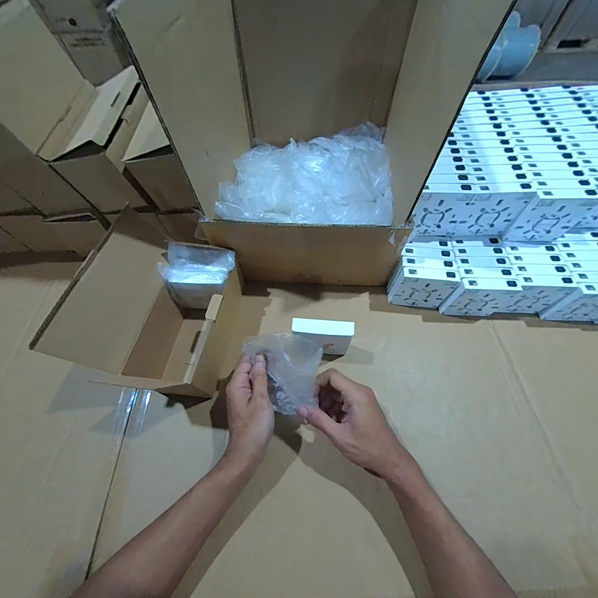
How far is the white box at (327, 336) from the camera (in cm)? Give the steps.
Edge pixels: (291, 329), (354, 334)
Real size ≈ 9.6 cm
Size in the image = √((354 − 291)² + (334 − 329)²) = 63 px
Focal length ≈ 260 px
Depth = focal length × real size / size in the image = 260 × 9.6 / 63 = 39.6 cm
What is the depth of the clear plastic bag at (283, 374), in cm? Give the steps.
Edge pixels: (283, 333), (283, 415)
Real size ≈ 10.5 cm
Size in the image = 415 − 333 = 82 px
Depth = focal length × real size / size in the image = 260 × 10.5 / 82 = 33.3 cm
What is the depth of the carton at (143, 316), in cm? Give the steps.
Edge pixels: (63, 291), (219, 379)
Real size ≈ 26.1 cm
Size in the image = √((219 − 63)² + (379 − 291)²) = 179 px
Depth = focal length × real size / size in the image = 260 × 26.1 / 179 = 37.9 cm
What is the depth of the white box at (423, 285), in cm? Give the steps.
Edge pixels: (388, 284), (454, 289)
Real size ≈ 11.2 cm
Size in the image = √((454 − 388)² + (289 − 284)²) = 66 px
Depth = focal length × real size / size in the image = 260 × 11.2 / 66 = 44.1 cm
